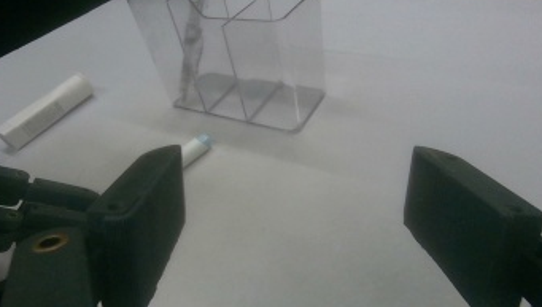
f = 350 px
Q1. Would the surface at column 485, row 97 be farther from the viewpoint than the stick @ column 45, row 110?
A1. no

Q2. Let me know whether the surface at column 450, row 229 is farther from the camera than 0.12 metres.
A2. no

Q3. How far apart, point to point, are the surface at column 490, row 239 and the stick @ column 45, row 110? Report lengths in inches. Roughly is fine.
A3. 14 inches

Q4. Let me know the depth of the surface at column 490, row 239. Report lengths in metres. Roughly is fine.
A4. 0.07 metres

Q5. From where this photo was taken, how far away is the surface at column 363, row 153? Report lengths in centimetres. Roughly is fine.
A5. 23 centimetres

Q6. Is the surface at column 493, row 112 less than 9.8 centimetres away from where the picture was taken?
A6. no

